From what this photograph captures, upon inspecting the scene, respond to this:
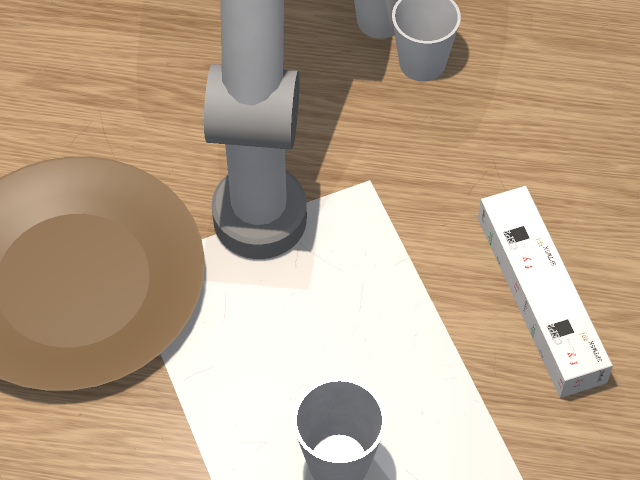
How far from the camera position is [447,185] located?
1.55 m

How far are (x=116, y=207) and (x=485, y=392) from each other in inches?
15.43

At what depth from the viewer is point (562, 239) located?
1.52 m

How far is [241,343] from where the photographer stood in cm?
146.7

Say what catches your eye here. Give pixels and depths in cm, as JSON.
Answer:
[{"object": "box", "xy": [544, 292], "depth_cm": 145.1}]

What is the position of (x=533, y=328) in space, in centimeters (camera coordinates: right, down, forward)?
(19.3, 8.0, 145.6)

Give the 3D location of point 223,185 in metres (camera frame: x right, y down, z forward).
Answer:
(-0.091, -0.051, 1.513)

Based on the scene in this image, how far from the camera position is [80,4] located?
167.0 cm

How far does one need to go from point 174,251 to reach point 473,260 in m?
0.28

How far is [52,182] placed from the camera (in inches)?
60.57

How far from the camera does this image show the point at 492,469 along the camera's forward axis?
1403 millimetres

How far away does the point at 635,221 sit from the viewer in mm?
1532

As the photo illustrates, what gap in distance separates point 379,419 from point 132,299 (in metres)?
0.28

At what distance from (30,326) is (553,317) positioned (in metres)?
0.47

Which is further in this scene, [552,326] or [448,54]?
[448,54]

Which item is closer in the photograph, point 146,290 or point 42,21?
point 146,290

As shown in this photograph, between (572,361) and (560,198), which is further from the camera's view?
(560,198)

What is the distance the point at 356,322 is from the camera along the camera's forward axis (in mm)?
1477
